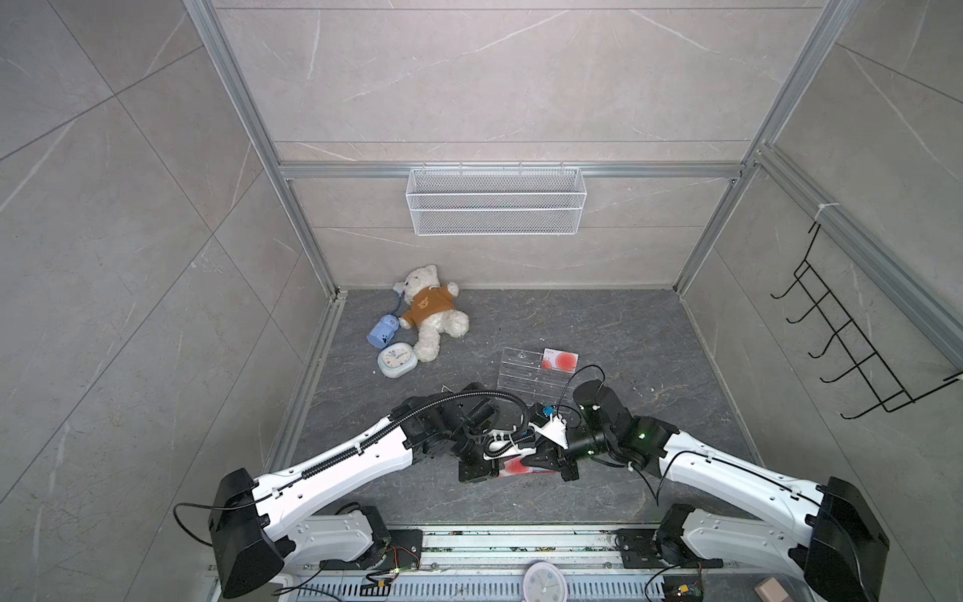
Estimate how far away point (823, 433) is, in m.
0.746
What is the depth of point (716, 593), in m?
0.709
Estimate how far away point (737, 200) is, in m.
0.995
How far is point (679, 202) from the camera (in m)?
1.031
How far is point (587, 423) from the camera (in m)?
0.639
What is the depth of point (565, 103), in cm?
82.4
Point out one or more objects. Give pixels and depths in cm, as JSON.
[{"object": "clear acrylic card stand", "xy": [521, 368], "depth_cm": 96.9}, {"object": "pink white credit card", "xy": [552, 359], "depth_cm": 94.4}, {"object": "black wire hook rack", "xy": [824, 298], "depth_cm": 73.9}, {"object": "white teddy bear orange shirt", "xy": [430, 311], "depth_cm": 106.7}, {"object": "white round clock", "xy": [543, 581], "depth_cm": 69.8}, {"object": "blue small bottle", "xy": [381, 335], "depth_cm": 104.6}]
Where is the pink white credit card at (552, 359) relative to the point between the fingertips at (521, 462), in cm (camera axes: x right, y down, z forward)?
10.0, -17.6, 23.1
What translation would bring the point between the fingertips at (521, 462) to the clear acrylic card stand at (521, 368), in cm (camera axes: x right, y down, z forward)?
2.3, -14.9, 25.7
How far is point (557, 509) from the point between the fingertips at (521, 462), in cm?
18.6
